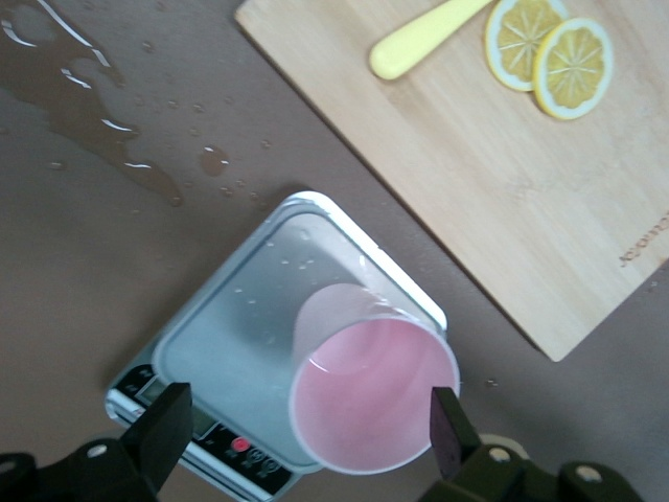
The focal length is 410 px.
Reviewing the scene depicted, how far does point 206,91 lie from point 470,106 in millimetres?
166

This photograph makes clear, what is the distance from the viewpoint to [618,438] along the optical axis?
0.358 metres

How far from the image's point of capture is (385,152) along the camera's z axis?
0.847ft

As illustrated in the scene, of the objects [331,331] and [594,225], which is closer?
[331,331]

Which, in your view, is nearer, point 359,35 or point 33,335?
point 359,35

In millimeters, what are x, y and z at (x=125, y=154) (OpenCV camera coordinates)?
(-132, -63, 250)

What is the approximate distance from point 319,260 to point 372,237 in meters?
0.056

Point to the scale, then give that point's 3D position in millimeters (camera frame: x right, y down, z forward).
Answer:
(247, 344), at (-56, 55, 249)

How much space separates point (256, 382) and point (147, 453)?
5.51 inches

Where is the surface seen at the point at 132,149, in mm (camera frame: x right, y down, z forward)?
(-127, -66, 250)

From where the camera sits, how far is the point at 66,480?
9.9 centimetres

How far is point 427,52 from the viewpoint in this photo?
241 millimetres

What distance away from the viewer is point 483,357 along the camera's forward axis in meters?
0.319

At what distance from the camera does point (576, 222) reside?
0.943 feet

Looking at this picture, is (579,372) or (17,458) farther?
(579,372)

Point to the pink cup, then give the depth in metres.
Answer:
(370, 381), 0.244 metres

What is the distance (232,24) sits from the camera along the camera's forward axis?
24.1 cm

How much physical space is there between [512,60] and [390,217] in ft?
0.407

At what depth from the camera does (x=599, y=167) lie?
28.0 centimetres
